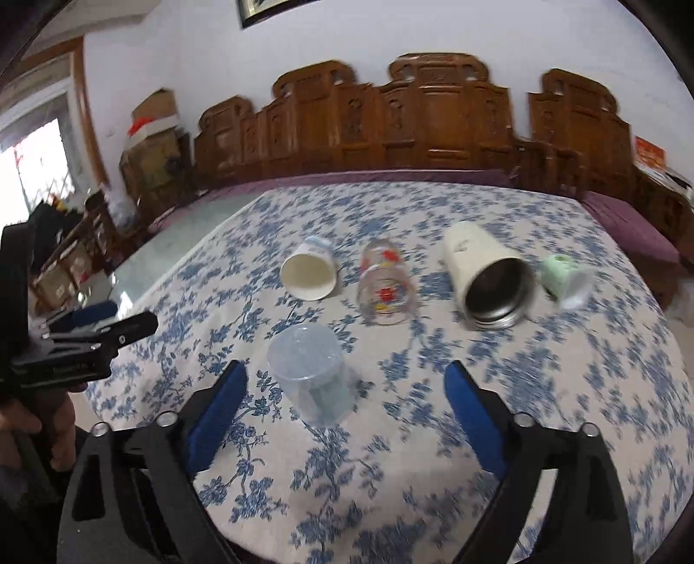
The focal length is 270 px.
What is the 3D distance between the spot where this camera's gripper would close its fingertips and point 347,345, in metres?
0.16

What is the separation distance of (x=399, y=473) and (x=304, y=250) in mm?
271

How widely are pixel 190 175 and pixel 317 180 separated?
1.19 meters

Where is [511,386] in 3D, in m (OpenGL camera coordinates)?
(0.159, -0.090, -0.209)

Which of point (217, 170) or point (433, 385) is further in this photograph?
point (217, 170)

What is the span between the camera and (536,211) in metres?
0.48

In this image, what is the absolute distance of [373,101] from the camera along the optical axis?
1130 millimetres

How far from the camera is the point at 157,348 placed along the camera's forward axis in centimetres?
32.4

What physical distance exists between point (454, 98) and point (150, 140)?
78.71 inches

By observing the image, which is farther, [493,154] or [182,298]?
[493,154]

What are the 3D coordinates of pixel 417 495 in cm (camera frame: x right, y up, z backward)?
(5.5, -15.5, -15.6)

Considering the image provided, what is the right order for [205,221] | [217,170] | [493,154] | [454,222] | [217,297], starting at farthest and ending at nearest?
[217,170] > [493,154] > [205,221] > [454,222] > [217,297]

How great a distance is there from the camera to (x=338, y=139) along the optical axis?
4.219 ft

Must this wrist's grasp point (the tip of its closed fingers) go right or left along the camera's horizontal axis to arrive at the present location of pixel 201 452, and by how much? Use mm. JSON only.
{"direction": "left", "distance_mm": 48}

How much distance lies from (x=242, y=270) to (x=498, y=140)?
1283mm

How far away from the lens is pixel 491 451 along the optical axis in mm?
67

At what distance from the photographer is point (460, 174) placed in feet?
3.47

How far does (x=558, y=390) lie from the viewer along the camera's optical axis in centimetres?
18.9

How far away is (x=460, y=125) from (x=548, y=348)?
1241mm

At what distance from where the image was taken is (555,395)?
0.613 feet

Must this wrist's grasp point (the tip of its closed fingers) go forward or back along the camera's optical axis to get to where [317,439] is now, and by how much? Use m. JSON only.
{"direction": "forward", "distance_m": 0.078}

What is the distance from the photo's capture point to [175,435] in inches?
2.54

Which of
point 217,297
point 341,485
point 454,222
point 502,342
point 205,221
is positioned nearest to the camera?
point 341,485

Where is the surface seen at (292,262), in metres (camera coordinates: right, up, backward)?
(-0.066, 0.038, -0.332)

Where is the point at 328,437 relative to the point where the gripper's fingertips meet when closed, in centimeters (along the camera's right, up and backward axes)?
(-1.6, -8.9, -7.9)

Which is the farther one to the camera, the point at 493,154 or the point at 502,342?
the point at 493,154

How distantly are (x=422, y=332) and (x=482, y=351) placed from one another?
70 millimetres
